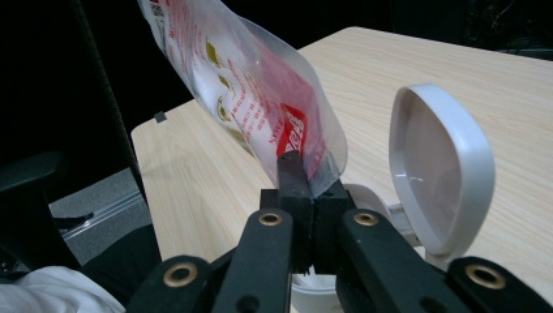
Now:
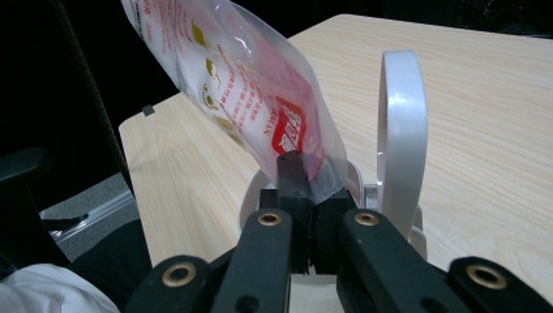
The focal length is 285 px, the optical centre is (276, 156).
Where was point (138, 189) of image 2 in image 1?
[151, 195]
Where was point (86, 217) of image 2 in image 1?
[91, 216]
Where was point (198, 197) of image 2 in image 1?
[211, 208]
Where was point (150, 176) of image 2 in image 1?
[163, 184]
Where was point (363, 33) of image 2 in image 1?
[373, 47]
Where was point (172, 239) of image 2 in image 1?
[185, 248]
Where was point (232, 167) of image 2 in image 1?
[244, 179]
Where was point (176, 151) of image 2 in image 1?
[188, 160]
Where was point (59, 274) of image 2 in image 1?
[73, 278]
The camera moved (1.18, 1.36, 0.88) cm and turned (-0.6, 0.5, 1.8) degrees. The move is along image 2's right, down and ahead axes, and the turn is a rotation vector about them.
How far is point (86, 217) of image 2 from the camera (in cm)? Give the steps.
Match in image 1: (91, 216)
Lens distortion: small
With the camera's turn undone = (91, 216) rotated by (0.6, -0.5, -1.8) degrees = (90, 219)
Shift in x = 90 - 86 = 4 px, too small to triangulate
Depth ~ 130.6 cm
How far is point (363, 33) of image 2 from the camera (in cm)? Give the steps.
Match in image 1: (373, 47)
Lens distortion: small
With the camera's turn undone = (373, 47) rotated by (0.6, -0.5, -1.8) degrees = (367, 41)
Shift in y = 41 - 33 = 8 px, too small to triangulate
Depth ~ 58.6 cm
